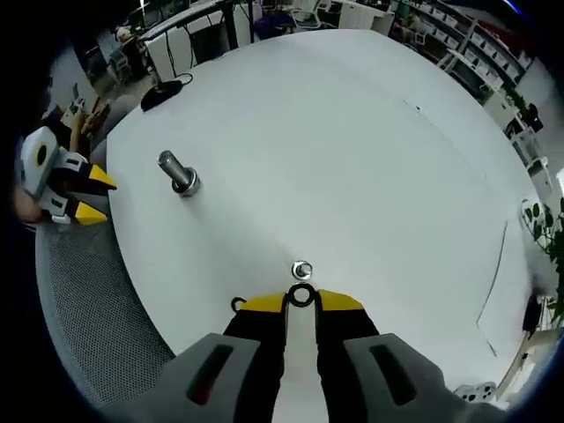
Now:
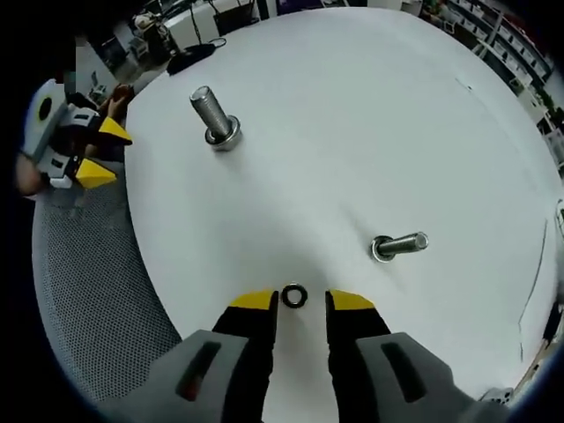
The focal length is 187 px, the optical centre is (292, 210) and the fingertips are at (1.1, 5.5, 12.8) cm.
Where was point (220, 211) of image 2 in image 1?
[187, 244]
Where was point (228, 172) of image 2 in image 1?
[192, 214]
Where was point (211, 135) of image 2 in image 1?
[176, 184]
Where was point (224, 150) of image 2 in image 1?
[187, 195]
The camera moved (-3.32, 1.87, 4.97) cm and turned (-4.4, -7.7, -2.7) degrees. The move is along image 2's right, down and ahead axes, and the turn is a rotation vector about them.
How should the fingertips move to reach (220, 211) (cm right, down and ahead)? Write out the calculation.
Match in image 1: (187, 244)
Lens distortion: too large to triangulate
Depth ≈ 15.4 cm
Right of the camera ≈ -6.3 cm
Down from the camera ≈ 0.0 cm
From the fingertips = (right, down, depth) − fingertips = (-6.3, 0.0, 15.4) − (1.1, 5.5, 12.8) = (-7.4, -5.5, 2.6) cm
Between the fingers? no
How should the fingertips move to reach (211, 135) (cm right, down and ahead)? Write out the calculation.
Match in image 1: (176, 184)
Lens distortion: too large to triangulate
Depth ≈ 15.5 cm
Right of the camera ≈ -7.7 cm
Down from the camera ≈ -7.2 cm
From the fingertips = (right, down, depth) − fingertips = (-7.7, -7.2, 15.5) − (1.1, 5.5, 12.8) = (-8.8, -12.7, 2.7) cm
Between the fingers? no
